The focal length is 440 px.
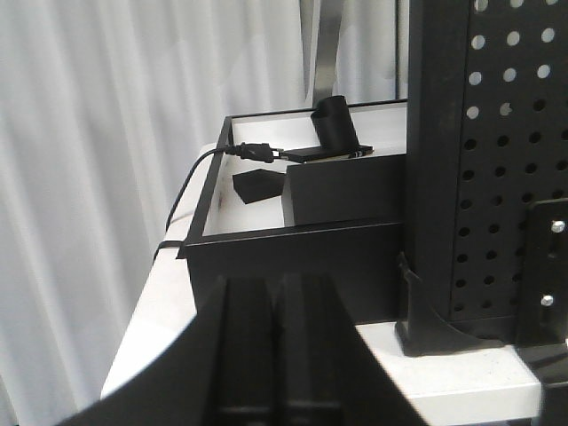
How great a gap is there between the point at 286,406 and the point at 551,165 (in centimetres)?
21.5

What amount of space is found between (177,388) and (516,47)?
20.9 centimetres

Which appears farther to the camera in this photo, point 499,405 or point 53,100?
point 53,100

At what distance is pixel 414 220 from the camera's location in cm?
23.6

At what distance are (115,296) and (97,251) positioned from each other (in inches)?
4.76

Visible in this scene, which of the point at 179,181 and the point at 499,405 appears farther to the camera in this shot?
the point at 179,181

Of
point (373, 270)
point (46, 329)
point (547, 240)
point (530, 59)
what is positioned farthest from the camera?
point (46, 329)

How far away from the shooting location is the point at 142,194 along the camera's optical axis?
1016 mm

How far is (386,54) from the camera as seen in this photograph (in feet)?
2.943

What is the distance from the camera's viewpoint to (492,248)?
238mm

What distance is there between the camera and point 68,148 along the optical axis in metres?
0.938

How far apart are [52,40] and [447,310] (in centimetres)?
87.5

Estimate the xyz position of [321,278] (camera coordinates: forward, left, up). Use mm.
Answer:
(104, -11, -20)

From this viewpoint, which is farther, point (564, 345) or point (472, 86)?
point (564, 345)

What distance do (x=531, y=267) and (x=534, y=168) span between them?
0.057m

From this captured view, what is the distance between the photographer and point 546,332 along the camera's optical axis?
0.834ft

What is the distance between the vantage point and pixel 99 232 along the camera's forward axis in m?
0.991

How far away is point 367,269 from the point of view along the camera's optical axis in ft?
0.892

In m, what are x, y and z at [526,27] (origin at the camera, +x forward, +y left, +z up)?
(0.199, -0.114, 0.076)

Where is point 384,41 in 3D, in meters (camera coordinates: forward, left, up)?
(0.889, -0.225, 0.310)

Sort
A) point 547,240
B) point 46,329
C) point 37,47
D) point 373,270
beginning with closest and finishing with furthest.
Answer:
1. point 547,240
2. point 373,270
3. point 37,47
4. point 46,329

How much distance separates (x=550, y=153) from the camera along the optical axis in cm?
22.0

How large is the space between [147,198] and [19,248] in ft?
1.053
